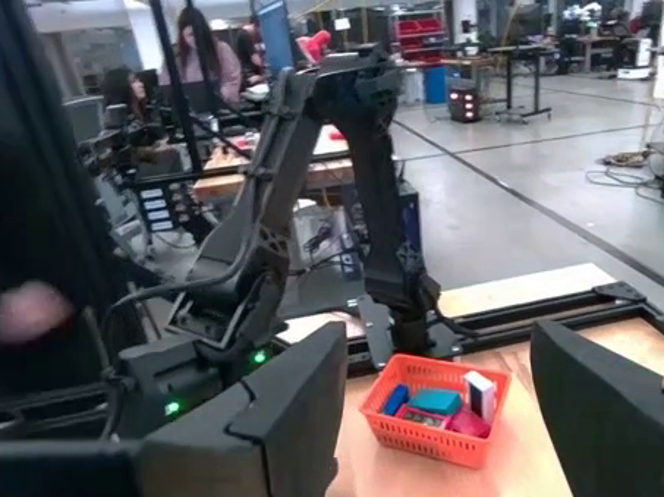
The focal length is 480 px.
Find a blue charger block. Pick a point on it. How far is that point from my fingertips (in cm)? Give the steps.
Where the fingertips would meet: pixel (445, 341), depth ≈ 10.9 cm
Blue charger block: pixel (439, 402), depth ≈ 55.8 cm
Ahead = object depth - fingertip depth = 55.8 - 10.9 = 44.9 cm
Right of the fingertips ≈ 3.6 cm
Down from the fingertips ≈ 14.9 cm
Total distance = sqrt(ahead^2 + right^2 + down^2) = sqrt(44.9^2 + 3.6^2 + 14.9^2) = 47.4 cm
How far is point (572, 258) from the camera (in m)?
2.769
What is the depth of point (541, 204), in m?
3.578
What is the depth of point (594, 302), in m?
0.766
